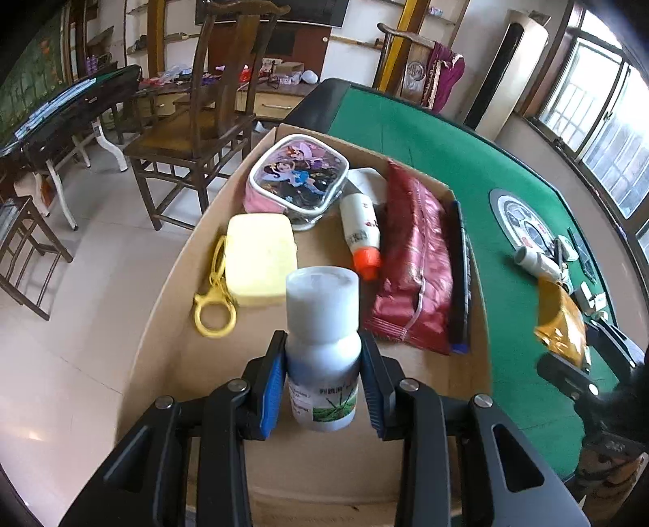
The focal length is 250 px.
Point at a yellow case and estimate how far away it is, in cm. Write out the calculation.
Position in the image: (260, 247)
Opposite edges: (225, 260), (296, 258)
Size in the image = √((296 - 225)² + (260 - 258)²) = 71 px
Physical size ≈ 4.6 cm
Depth = focal length × physical size / size in the image = 250 × 4.6 / 71 = 16.2 cm
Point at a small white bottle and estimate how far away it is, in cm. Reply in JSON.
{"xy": [323, 343], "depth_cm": 9.4}
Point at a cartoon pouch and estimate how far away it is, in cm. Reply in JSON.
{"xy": [298, 178], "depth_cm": 18.9}
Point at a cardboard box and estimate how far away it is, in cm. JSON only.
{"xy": [305, 476], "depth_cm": 10.9}
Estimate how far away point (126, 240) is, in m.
0.98
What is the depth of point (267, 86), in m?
1.51
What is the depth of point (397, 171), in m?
0.21
